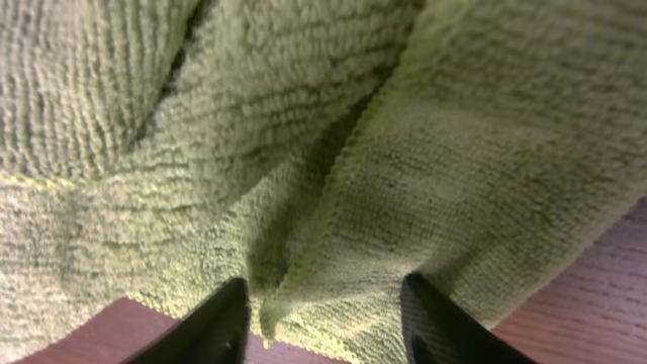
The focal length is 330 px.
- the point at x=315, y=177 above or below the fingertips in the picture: above
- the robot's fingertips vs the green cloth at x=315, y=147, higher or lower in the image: lower
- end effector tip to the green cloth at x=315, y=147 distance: 0.047m
